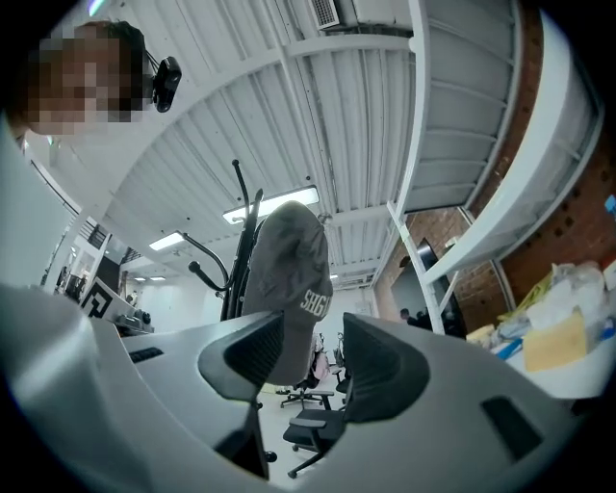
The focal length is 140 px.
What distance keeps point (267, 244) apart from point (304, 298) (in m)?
0.088

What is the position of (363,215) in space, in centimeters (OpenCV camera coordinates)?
(81.6, -42.2, 210.1)

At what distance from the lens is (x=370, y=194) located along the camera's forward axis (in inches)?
74.87

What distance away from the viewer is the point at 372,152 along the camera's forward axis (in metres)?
1.410

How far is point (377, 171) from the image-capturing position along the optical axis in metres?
1.611

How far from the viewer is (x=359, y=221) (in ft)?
7.159

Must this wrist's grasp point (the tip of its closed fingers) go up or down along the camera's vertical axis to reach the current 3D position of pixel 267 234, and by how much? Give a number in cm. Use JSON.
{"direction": "up", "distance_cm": 6.6}

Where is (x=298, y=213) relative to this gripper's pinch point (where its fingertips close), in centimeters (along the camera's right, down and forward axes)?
(-1.1, -10.4, 13.6)

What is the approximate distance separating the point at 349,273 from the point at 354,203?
2565 millimetres

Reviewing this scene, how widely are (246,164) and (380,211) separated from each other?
193.8 centimetres

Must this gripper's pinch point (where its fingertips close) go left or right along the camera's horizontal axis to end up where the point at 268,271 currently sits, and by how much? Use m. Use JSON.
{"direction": "left", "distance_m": 0.043}

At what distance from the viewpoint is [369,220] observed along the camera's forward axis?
2186mm

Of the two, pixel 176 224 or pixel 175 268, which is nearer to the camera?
pixel 176 224

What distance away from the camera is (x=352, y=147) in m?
1.383

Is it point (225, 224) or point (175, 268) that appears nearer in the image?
point (225, 224)

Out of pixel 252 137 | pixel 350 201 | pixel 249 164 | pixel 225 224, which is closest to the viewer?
pixel 252 137

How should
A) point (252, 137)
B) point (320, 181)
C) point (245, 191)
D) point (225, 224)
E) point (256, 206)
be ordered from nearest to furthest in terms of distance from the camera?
point (245, 191)
point (256, 206)
point (252, 137)
point (320, 181)
point (225, 224)

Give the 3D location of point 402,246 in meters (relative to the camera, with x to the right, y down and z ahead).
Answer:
(1.458, 0.061, 2.041)

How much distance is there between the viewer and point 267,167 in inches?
60.56

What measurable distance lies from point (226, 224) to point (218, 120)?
1.628m

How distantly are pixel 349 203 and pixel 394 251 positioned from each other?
4.097ft

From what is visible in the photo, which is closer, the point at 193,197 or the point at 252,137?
the point at 252,137

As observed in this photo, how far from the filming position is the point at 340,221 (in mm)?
2199

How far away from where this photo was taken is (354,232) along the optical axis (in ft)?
8.552

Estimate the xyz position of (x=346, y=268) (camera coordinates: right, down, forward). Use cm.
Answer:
(96.0, 65.7, 370.7)

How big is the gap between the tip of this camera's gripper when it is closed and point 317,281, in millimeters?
79

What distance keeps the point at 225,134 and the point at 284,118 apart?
633 millimetres
